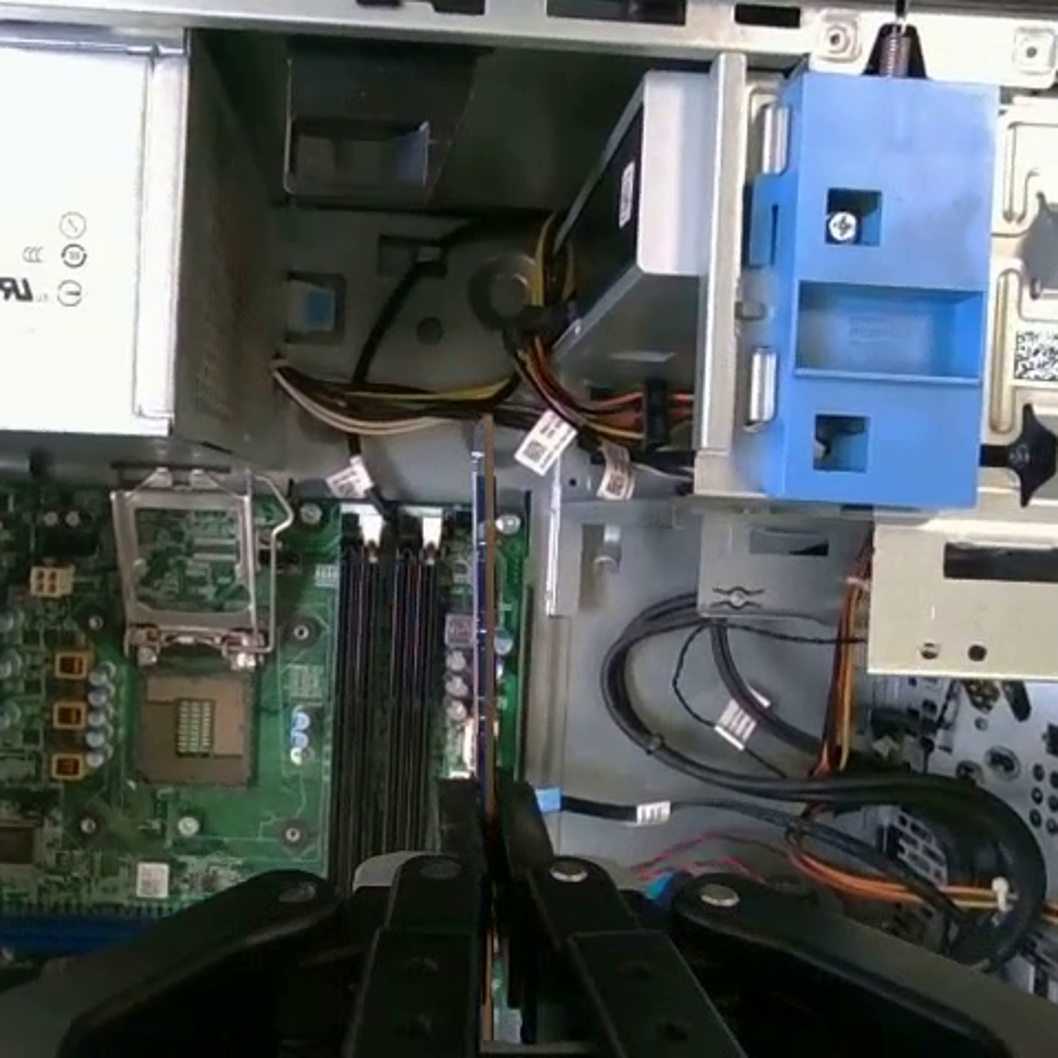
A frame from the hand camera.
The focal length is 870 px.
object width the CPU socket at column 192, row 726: 4 centimetres.
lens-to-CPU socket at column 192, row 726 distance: 32 centimetres.
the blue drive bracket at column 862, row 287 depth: 17 centimetres.
